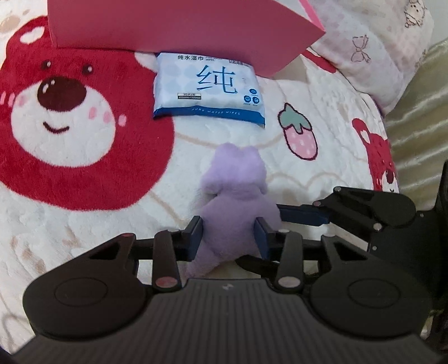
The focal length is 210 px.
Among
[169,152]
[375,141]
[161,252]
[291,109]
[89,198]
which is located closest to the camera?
[161,252]

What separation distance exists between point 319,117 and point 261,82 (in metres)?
0.110

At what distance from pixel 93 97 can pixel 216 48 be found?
137 millimetres

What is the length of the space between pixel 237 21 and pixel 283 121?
13.5 cm

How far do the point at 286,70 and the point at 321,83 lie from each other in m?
0.091

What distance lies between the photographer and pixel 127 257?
0.233 feet

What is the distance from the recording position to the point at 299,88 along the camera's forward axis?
0.291 meters

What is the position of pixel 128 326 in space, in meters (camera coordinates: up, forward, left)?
(-0.040, 0.040, 0.026)

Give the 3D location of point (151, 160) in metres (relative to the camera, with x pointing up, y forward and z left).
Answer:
(0.012, 0.167, 0.063)

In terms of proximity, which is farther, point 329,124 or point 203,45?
point 329,124

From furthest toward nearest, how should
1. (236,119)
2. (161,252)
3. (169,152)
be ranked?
(236,119) → (169,152) → (161,252)

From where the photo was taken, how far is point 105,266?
0.202ft

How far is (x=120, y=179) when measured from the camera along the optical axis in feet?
0.493

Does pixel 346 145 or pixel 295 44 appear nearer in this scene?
pixel 295 44

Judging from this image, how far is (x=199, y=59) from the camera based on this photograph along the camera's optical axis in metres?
0.198

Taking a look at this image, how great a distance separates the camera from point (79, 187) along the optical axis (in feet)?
0.431

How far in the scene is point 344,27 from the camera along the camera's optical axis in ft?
1.002

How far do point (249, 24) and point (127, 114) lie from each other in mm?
146

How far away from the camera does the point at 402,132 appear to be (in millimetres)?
641

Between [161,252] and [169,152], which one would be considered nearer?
[161,252]

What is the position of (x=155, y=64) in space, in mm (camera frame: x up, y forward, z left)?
(117, 193, 76)

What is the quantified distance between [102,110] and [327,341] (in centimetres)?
20.5

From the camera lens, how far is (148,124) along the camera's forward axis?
0.174 metres
